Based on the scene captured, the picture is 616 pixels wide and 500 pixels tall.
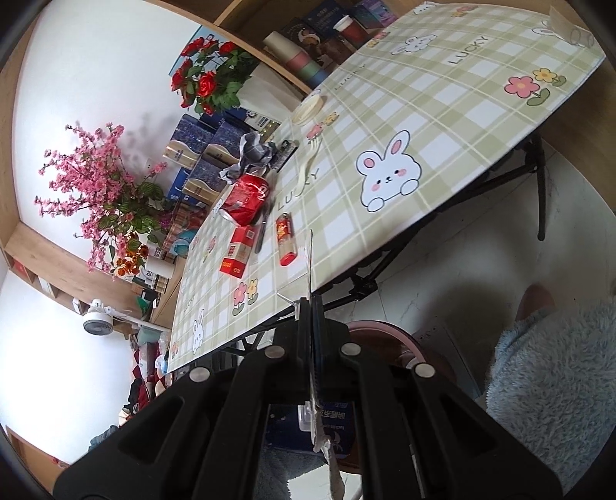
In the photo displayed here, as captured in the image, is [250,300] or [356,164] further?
[250,300]

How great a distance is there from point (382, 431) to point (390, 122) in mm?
298

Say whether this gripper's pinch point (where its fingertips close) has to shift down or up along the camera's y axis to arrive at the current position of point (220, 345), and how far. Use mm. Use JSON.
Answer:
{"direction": "down", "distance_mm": 130}

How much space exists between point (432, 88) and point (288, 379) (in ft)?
1.05

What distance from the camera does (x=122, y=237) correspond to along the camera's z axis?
834 mm

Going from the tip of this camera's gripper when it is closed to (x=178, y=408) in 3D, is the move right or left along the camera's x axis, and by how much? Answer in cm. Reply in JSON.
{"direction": "left", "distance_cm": 4.0}

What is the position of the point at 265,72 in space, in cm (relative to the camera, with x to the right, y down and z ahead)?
(-12.8, -51.3, 55.3)

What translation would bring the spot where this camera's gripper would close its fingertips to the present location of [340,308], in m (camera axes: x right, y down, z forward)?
(0.115, 0.191, 0.718)

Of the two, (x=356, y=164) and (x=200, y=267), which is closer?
(x=356, y=164)

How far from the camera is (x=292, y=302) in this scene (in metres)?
0.26

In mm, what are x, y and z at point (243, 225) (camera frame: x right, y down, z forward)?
(-117, -38, 413)

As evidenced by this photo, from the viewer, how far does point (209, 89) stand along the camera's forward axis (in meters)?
0.48

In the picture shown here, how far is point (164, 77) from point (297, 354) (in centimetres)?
119.3

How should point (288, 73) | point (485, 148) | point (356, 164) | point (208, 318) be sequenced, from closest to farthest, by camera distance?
point (485, 148) < point (356, 164) < point (208, 318) < point (288, 73)

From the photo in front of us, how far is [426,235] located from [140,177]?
144.1 cm

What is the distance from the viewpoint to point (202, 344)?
41.6 cm

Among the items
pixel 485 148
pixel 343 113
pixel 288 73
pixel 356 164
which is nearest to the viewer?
pixel 485 148

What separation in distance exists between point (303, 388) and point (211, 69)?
85.3 centimetres

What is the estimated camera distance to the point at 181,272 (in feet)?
3.70

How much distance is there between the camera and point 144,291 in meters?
1.58

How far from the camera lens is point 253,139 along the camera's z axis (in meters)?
0.46

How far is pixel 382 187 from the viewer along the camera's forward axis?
0.726ft

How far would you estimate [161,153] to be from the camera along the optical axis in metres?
1.00

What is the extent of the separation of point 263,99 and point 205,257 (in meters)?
0.50

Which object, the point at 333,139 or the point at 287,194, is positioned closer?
the point at 333,139

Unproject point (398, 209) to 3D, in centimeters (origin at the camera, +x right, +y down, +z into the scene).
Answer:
(7.9, -3.3, 19.6)

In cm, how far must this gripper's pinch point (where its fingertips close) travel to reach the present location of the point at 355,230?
12.1
